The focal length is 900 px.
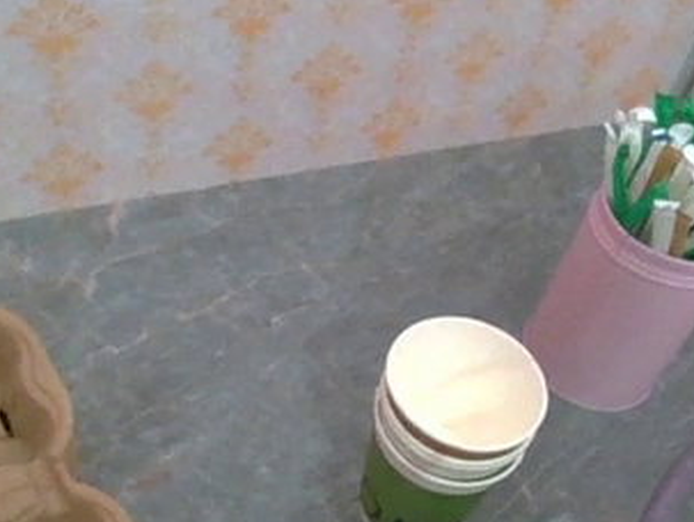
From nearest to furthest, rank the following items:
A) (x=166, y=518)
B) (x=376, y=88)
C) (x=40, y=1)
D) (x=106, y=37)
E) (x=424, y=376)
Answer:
(x=424, y=376)
(x=166, y=518)
(x=40, y=1)
(x=106, y=37)
(x=376, y=88)

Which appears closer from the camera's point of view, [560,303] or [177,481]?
[177,481]

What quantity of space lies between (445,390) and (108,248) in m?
0.330

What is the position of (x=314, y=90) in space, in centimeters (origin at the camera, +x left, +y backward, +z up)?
(2.6, -74.2, 13.8)

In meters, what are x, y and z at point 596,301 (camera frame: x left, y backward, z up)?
(-0.168, -0.609, -0.027)

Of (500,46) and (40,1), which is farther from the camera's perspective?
(500,46)

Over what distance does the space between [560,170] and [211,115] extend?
0.347 metres

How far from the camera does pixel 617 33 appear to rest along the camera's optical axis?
85.2 centimetres

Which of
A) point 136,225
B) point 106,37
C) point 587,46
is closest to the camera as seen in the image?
point 106,37

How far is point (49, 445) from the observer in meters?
0.463

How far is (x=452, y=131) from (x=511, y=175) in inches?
2.70

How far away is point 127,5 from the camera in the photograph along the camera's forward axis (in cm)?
61.6

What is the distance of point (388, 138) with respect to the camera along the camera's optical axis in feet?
2.684

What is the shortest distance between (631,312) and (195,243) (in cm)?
33.1

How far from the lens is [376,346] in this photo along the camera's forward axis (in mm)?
671

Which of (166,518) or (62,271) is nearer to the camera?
(166,518)

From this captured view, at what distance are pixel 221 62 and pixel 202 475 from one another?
12.11 inches

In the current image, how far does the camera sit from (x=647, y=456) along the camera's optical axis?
0.647 metres

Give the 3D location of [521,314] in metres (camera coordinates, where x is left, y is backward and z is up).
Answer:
(-0.139, -0.723, -0.044)

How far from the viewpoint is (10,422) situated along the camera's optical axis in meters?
0.487

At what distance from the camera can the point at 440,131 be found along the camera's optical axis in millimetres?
845

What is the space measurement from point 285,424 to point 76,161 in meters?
0.261

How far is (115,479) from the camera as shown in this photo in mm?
555
